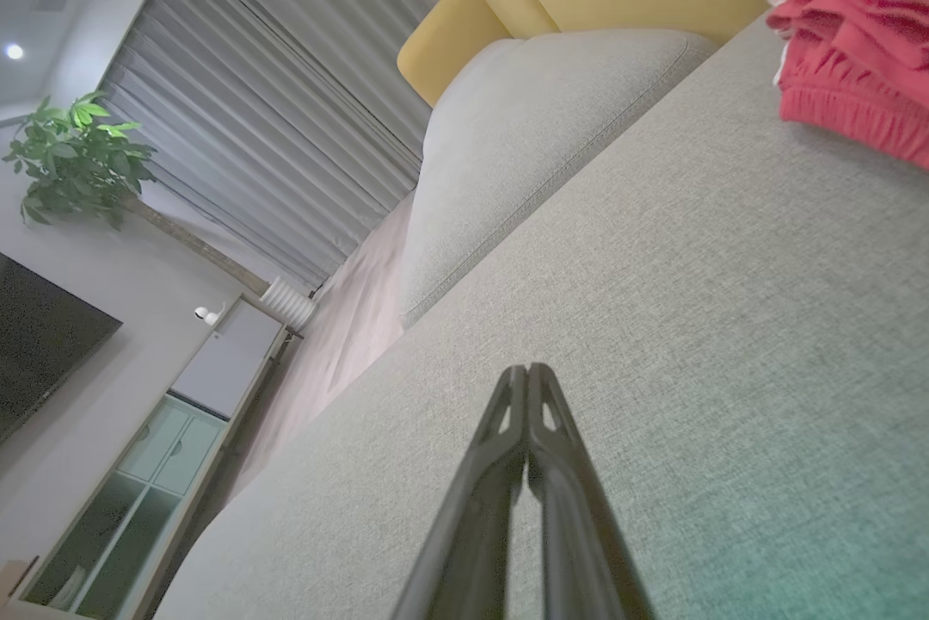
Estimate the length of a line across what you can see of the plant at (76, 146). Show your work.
Actual size: about 65.1 cm
Edge pixels: (70, 105), (87, 216)
Size in the image = sqrt((87 - 70)^2 + (216 - 105)^2) = 112 px
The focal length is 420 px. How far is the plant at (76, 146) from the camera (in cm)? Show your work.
Distance from the camera = focal length * actual size / size in the image = 420 * 65.1 / 112 = 244.1 cm
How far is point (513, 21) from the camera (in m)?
1.896
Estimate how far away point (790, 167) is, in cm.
18.0
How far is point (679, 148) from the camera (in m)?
0.251
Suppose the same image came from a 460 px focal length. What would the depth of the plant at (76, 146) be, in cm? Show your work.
Distance from the camera = focal length * actual size / size in the image = 460 * 65.1 / 112 = 267.4 cm
